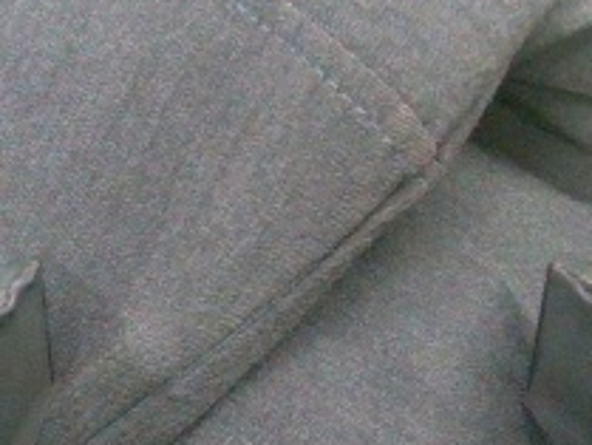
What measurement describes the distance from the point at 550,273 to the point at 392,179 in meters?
0.026

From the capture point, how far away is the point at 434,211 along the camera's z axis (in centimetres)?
12.0

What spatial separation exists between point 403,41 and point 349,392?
0.176 ft

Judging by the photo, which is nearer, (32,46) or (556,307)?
(556,307)

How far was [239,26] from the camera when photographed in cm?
10.1

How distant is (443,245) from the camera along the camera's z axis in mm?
114

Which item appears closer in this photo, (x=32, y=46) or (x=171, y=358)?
(x=171, y=358)

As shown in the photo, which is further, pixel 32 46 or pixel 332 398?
pixel 32 46

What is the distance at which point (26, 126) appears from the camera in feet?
0.373

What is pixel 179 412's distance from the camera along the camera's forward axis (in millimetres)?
87

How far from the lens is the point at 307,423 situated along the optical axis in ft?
0.294

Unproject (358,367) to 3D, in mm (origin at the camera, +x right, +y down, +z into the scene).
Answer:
(9, 23, 96)

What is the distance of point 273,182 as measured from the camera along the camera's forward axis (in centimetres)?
9.5

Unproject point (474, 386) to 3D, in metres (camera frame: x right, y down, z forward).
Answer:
(0.027, 0.025, 0.095)

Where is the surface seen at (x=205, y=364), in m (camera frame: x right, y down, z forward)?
(-0.013, 0.021, 0.089)

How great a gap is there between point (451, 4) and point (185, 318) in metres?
0.063

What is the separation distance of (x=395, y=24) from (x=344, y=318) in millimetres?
47

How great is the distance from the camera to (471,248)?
113 millimetres

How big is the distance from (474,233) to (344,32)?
0.044m

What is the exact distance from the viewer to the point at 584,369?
0.084 metres

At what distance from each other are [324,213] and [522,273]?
38 millimetres
